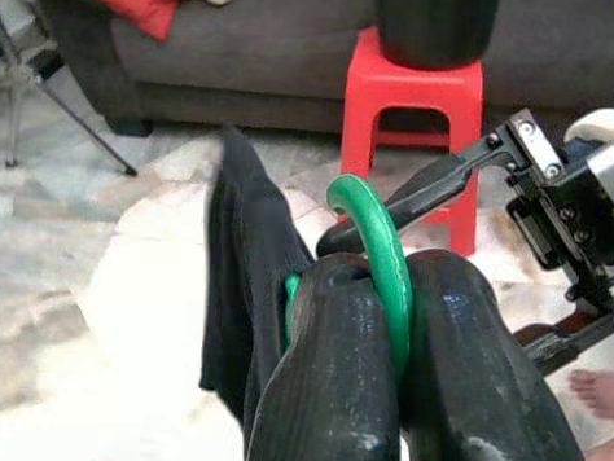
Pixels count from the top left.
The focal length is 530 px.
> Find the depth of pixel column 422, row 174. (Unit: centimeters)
around 18.3 cm
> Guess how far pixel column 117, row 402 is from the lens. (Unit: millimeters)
around 1007 mm
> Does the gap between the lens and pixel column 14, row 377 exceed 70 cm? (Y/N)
Y
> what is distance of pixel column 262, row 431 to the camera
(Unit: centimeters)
around 6.2 cm
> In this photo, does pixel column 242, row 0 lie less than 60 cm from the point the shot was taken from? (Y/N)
N
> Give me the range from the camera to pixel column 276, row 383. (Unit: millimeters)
around 66 mm
